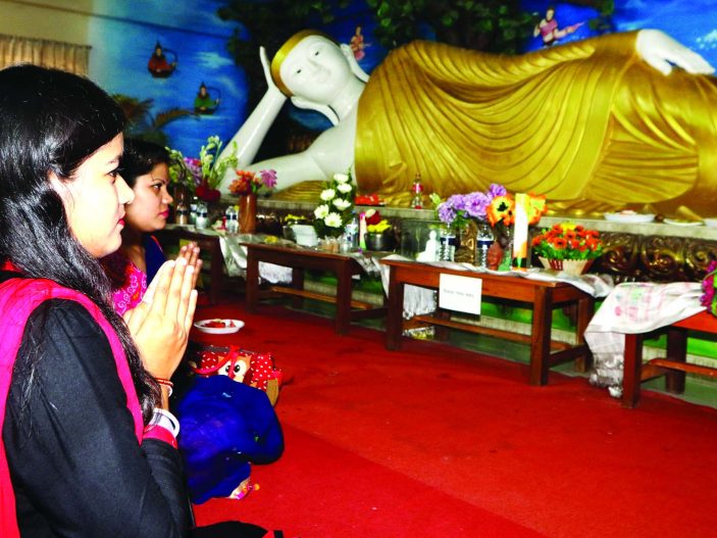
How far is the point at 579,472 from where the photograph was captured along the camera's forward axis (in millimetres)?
2155

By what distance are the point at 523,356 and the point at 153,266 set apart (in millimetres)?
2297

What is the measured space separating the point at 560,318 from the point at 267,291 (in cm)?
206

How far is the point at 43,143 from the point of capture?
0.73 m

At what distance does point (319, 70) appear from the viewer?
6.44 meters

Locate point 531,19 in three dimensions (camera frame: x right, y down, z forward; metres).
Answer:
(1.34, -1.92, 5.41)

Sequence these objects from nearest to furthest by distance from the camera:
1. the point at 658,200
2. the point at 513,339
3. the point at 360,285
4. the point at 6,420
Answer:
the point at 6,420, the point at 513,339, the point at 658,200, the point at 360,285

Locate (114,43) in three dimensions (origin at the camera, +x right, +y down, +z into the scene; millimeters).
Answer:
(-2714, -2511, 7905)

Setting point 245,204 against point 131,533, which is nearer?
point 131,533

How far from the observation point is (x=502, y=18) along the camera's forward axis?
5.49 metres

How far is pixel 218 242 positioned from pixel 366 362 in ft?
7.35

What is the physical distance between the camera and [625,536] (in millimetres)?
1735

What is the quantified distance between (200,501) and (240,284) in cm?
387

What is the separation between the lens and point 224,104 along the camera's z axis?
27.2 feet

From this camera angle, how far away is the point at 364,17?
690 centimetres

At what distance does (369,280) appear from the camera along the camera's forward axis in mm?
5269

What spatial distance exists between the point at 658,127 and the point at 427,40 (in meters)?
2.38

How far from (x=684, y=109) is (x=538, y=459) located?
2.92 meters

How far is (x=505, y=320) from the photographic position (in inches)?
170

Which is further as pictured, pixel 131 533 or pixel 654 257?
pixel 654 257

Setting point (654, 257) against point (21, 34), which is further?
point (21, 34)

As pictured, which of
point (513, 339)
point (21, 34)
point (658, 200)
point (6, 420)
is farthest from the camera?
point (21, 34)

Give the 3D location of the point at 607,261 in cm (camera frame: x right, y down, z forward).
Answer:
(134, -4, 378)
